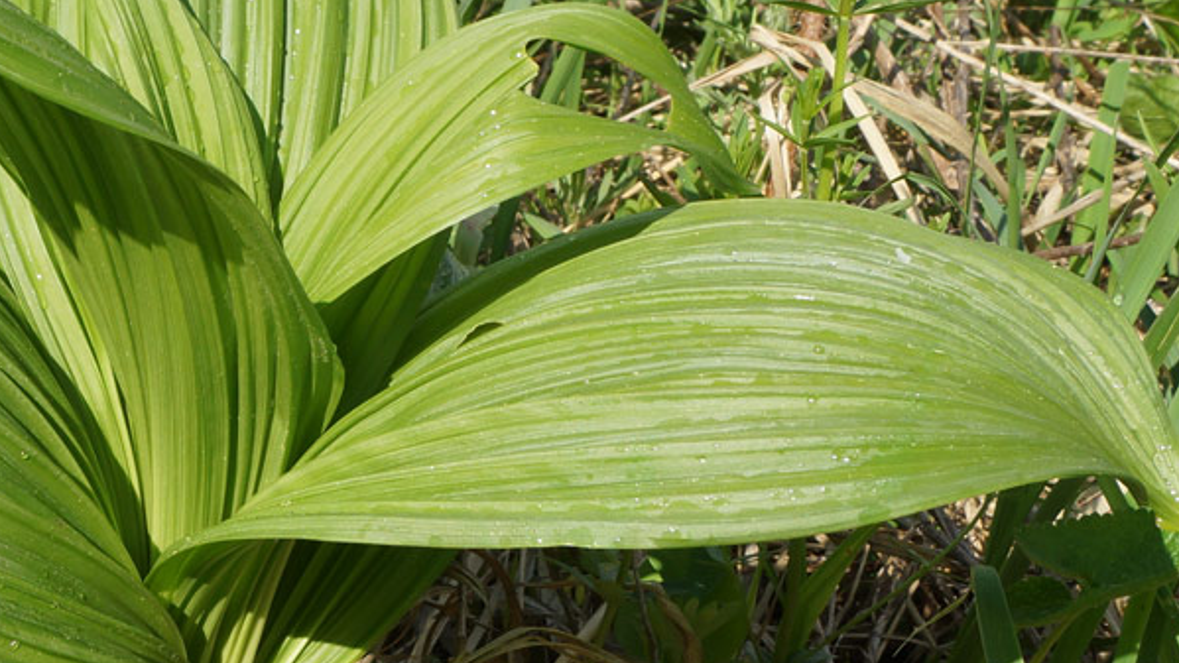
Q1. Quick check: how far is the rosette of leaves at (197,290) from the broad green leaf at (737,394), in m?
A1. About 0.131m.

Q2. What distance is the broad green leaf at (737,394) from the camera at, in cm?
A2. About 54.4cm.

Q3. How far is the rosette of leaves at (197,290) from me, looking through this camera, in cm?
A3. About 58.4cm.

